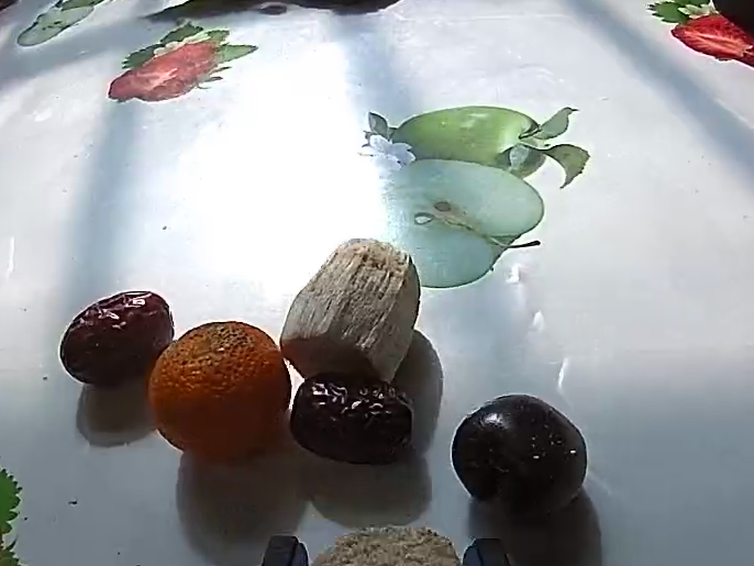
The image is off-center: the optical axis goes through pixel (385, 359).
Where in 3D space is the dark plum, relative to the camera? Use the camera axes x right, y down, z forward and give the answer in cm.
(2.7, 1.4, 12.5)
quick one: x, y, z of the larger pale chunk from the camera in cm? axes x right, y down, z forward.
(-0.5, -1.5, 14.5)
